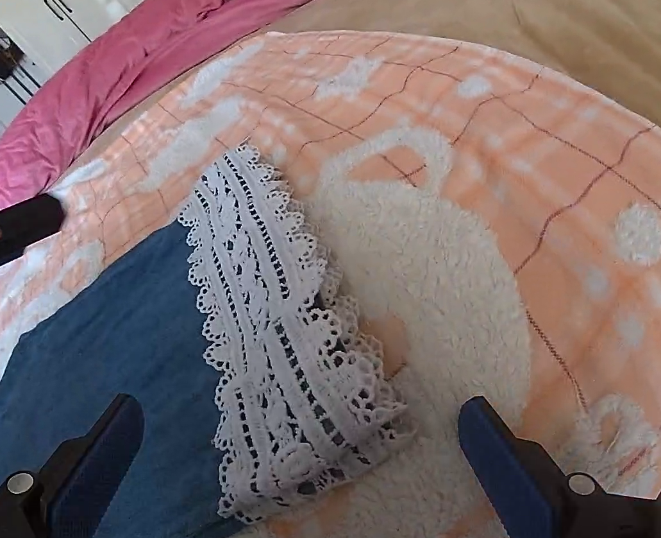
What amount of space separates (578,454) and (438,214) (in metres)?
0.11

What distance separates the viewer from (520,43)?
0.22 m

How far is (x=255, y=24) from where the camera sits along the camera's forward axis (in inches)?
24.30

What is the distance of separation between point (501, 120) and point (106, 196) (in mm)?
421

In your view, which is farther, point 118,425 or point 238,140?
point 238,140

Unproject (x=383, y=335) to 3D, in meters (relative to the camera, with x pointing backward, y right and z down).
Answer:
(-0.143, 0.020, 0.024)

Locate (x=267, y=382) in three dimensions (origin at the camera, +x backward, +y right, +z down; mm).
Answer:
(-133, -22, 39)

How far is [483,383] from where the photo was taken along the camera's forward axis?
0.12 meters

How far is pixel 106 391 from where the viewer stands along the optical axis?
185 millimetres

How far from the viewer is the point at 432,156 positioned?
0.632 ft

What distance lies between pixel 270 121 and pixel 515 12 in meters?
0.23

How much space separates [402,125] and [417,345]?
0.14 metres

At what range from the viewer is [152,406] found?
163mm

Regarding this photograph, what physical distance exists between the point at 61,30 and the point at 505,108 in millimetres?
2831

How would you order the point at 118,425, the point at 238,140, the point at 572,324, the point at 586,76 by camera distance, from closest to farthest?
the point at 118,425, the point at 572,324, the point at 586,76, the point at 238,140

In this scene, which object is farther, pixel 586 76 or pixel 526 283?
pixel 586 76

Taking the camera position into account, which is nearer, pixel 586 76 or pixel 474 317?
pixel 474 317

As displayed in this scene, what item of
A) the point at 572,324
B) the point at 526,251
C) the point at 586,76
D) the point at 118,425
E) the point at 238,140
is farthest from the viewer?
the point at 238,140

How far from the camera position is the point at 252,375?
0.14 m

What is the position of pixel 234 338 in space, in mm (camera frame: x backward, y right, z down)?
(-162, -41, 29)

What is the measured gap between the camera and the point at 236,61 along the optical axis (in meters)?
0.49

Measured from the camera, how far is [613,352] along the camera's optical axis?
0.10 meters
